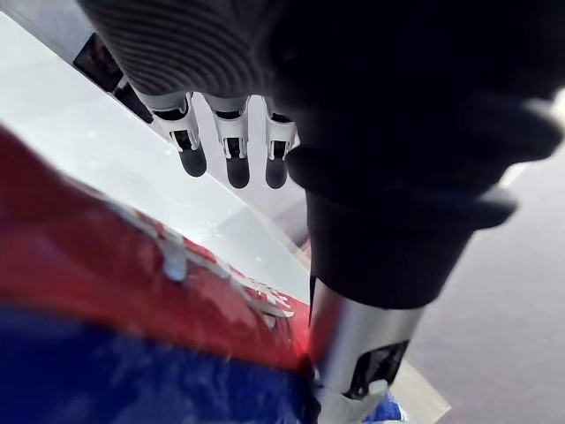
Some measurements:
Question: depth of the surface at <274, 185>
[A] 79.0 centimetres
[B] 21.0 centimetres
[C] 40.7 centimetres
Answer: [B] 21.0 centimetres

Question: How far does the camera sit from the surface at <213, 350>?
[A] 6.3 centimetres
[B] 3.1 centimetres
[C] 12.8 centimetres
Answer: [A] 6.3 centimetres

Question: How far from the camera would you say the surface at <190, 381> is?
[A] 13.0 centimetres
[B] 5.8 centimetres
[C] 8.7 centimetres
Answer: [B] 5.8 centimetres

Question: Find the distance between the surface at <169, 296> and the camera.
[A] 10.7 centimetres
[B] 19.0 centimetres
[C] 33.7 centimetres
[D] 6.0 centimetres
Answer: [D] 6.0 centimetres

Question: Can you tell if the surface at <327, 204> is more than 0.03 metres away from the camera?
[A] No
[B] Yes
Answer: [B] Yes

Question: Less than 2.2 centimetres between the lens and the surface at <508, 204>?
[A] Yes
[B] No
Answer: [B] No

